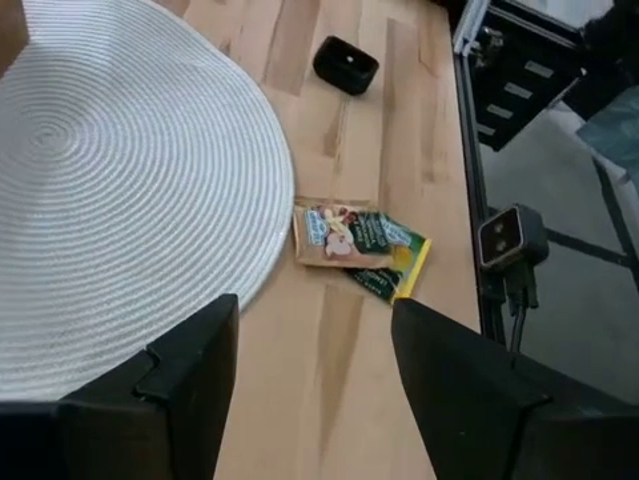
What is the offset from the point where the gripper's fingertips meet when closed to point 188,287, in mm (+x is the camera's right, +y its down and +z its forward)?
(-86, 11, 164)

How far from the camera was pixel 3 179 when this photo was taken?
10.41 inches

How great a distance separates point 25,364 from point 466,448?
0.23 m

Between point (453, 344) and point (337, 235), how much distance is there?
0.829 feet

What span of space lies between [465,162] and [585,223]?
1.79 meters

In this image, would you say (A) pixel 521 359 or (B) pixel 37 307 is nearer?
(A) pixel 521 359

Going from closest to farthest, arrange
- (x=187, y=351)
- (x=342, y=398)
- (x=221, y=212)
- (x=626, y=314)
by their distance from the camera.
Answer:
1. (x=187, y=351)
2. (x=342, y=398)
3. (x=221, y=212)
4. (x=626, y=314)

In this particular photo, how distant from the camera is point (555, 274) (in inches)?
66.95

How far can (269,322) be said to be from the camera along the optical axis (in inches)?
11.17

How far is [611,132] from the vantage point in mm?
2222

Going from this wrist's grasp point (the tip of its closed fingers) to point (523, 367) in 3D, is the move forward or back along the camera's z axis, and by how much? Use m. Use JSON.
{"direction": "back", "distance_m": 0.037}

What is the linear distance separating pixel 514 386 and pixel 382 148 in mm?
367

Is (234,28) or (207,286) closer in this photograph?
(207,286)

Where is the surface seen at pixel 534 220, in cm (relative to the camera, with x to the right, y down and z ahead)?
(16.7, -1.5, 35.1)

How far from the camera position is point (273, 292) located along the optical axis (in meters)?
0.30

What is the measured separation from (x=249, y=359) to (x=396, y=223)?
0.17 meters

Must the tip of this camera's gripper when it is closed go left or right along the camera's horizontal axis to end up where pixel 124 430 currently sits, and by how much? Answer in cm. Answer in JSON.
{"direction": "left", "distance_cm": 2.1}

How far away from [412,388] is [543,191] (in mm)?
2100

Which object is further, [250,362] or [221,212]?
[221,212]

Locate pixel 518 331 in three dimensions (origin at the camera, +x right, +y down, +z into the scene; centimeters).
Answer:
(14.6, 6.7, 32.9)

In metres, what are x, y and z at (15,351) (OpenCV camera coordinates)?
(-0.165, 0.060, 0.219)

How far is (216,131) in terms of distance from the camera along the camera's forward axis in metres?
0.35

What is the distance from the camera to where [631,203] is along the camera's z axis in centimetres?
217.8

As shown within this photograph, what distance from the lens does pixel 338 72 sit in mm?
431

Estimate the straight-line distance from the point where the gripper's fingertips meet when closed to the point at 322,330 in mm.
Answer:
190

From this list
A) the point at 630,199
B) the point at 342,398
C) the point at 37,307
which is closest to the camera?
the point at 37,307

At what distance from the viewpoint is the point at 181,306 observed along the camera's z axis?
0.873 ft
